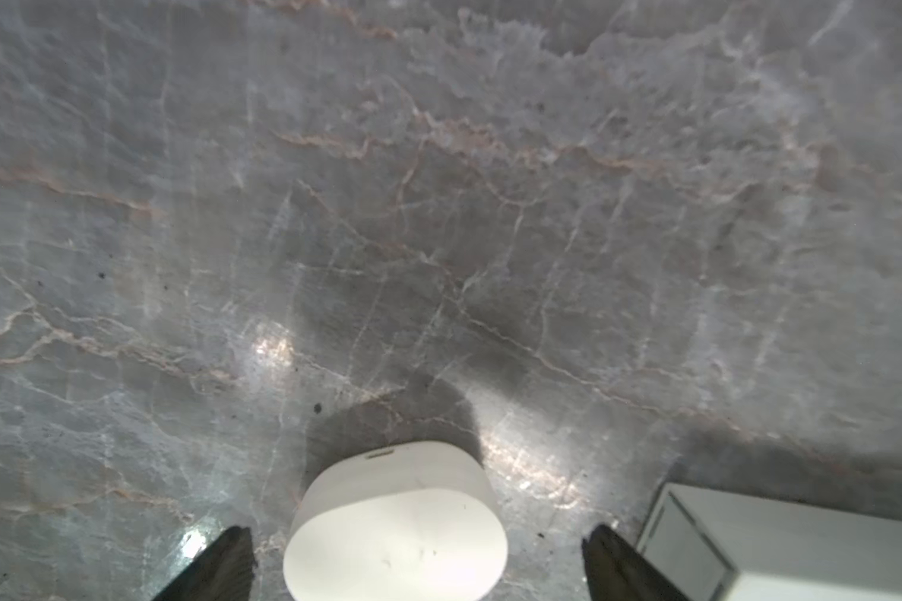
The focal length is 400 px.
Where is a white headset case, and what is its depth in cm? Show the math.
Location: (394, 559)
Endpoints: (283, 560), (499, 512)
Span in pixels = √((499 - 283)² + (560 - 512)²) = 221 px
Real span ≈ 5.7 cm
Depth = focal length × real span / span in pixels = 400 × 5.7 / 221 = 10.3 cm
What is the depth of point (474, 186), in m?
0.101
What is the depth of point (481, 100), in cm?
9.5
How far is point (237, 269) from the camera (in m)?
0.106
